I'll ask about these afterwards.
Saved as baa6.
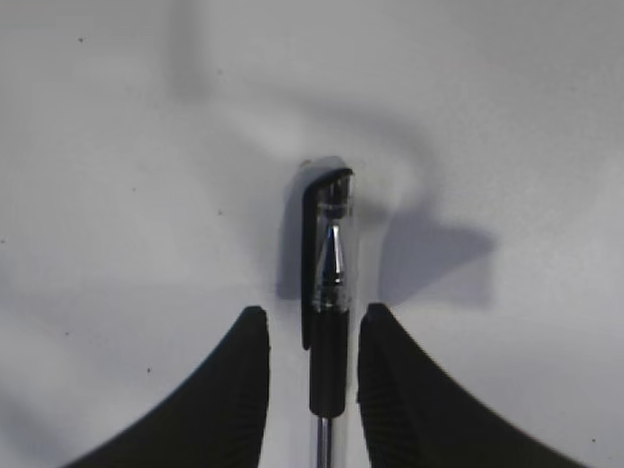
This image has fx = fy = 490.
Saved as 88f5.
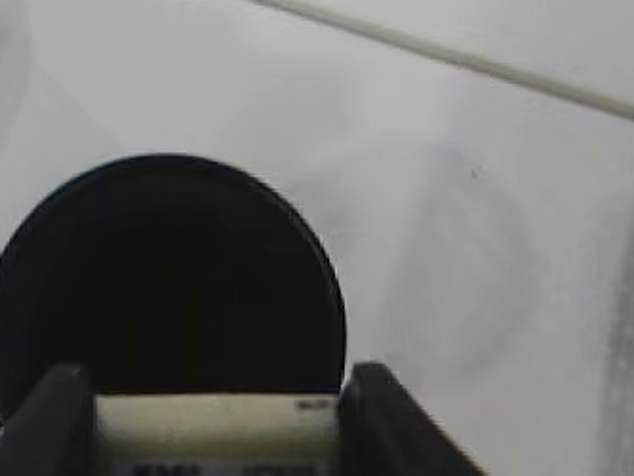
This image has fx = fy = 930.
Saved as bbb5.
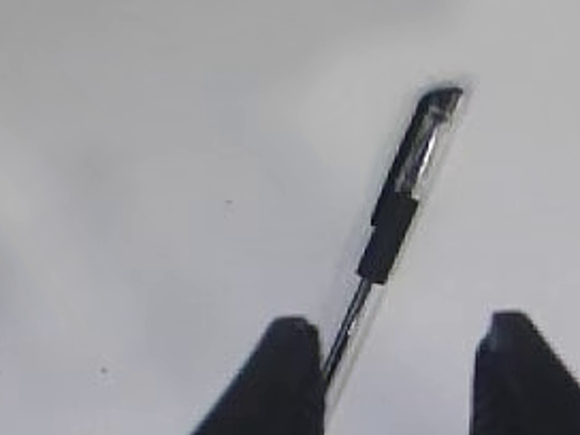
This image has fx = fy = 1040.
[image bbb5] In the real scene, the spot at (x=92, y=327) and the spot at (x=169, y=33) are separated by 10.1 centimetres, point to point.
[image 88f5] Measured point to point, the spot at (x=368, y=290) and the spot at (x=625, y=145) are 10.8 centimetres apart.
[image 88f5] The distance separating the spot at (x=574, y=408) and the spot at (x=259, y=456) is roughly 23.0 centimetres.
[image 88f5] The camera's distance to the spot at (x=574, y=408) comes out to 32.3 centimetres.
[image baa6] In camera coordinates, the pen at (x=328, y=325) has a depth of 13.1 centimetres.
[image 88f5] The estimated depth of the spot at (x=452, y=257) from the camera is 33.0 centimetres.
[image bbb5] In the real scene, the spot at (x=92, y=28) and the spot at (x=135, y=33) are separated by 1.5 centimetres, point to point.
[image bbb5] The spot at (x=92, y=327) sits 36.0 centimetres from the camera.
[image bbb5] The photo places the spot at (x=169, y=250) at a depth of 35.5 centimetres.
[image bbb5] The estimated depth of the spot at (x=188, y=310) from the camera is 35.4 centimetres.
